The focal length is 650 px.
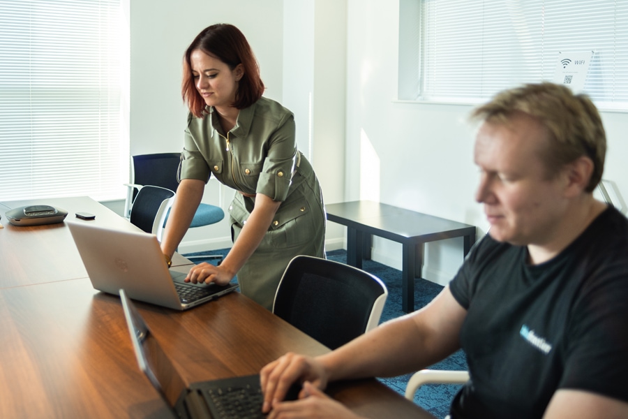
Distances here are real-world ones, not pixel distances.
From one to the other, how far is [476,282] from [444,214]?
3.21 m

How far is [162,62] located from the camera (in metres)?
4.98

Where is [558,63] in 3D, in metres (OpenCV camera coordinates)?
(1.40, -0.84, 3.73)

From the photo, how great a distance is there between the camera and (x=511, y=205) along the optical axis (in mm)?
1110

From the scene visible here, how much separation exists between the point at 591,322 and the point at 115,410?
0.90 m

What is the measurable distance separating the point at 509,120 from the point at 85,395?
1.00 m

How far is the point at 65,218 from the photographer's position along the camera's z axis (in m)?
3.13

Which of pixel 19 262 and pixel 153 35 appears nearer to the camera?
pixel 19 262

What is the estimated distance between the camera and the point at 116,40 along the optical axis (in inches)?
196

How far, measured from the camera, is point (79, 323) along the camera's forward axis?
1757 mm

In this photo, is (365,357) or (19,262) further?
(19,262)

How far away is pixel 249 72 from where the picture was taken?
2291 millimetres

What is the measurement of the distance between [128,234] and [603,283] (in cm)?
115

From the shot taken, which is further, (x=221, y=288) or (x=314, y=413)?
(x=221, y=288)

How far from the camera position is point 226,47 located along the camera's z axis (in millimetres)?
2219

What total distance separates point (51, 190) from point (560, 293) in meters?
4.52

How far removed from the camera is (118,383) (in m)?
1.40

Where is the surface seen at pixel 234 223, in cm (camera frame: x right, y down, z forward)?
(-32, 6, 267)

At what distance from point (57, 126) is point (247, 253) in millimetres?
3345

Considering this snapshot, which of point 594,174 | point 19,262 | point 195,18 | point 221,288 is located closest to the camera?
point 594,174

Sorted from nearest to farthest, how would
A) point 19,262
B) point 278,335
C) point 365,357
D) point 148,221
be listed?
point 365,357, point 278,335, point 19,262, point 148,221

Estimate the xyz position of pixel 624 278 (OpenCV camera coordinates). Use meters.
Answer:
(0.50, 0.11, 1.06)

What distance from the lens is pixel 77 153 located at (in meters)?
4.99
